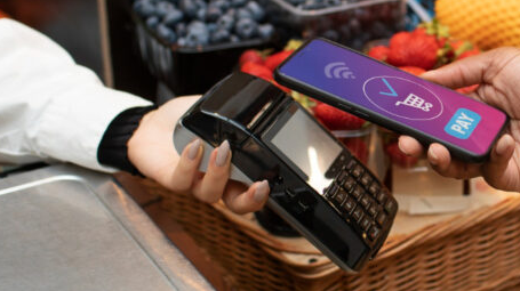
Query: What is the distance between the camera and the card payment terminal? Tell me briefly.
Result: Estimated at 85.3 centimeters.
